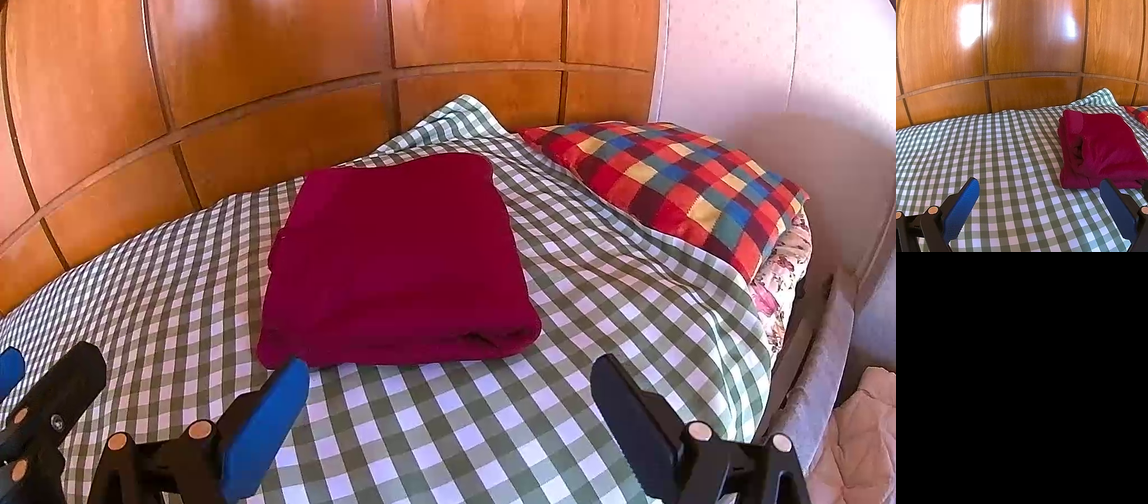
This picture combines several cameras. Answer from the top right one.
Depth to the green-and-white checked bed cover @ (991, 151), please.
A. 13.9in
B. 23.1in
A
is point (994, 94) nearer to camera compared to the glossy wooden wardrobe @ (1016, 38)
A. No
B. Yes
A
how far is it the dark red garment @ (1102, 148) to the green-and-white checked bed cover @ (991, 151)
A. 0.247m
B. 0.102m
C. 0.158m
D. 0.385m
A
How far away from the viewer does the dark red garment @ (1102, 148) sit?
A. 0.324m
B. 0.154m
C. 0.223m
C
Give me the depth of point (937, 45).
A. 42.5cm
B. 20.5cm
A
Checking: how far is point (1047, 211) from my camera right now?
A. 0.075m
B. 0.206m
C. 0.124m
B
